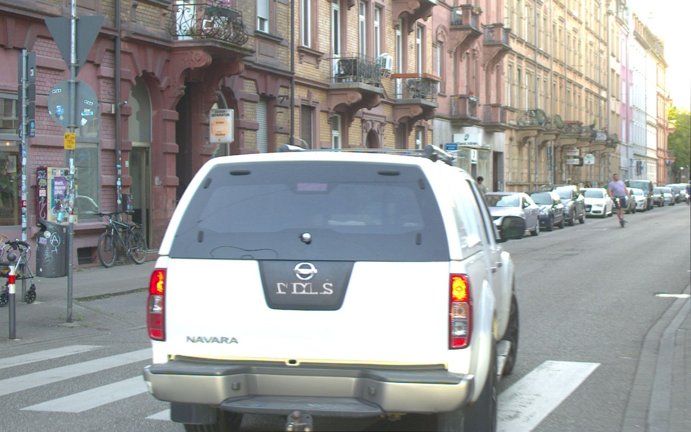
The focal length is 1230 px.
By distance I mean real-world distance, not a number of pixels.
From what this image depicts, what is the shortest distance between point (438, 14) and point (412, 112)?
13.0 feet

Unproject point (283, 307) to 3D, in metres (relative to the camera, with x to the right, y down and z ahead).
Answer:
(-0.30, 0.48, 6.21)

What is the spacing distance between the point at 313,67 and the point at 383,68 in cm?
337

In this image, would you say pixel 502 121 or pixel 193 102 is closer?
pixel 193 102

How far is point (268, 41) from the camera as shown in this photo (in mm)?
30868

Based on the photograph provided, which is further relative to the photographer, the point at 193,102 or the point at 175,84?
the point at 193,102

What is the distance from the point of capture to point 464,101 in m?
50.3

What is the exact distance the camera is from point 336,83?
115 feet

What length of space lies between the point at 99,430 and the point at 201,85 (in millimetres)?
20200

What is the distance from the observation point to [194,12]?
27.0 meters

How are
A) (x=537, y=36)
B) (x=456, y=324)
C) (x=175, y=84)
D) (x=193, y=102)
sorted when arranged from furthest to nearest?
(x=537, y=36) > (x=193, y=102) > (x=175, y=84) > (x=456, y=324)

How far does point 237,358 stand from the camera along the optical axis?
20.6ft

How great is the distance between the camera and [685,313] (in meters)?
15.7

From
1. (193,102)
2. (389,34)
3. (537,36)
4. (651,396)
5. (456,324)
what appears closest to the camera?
(456,324)

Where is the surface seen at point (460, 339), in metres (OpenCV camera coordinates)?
(0.59, 0.63, 6.13)

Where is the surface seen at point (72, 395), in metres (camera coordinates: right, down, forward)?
(-2.03, 1.37, 9.24)

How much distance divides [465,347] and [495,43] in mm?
49706

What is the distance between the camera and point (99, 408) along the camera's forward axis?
28.1 ft

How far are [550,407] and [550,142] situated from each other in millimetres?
59473

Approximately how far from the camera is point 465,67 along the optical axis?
166 feet

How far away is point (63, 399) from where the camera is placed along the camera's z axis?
29.5 feet

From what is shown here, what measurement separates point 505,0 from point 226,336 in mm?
51848
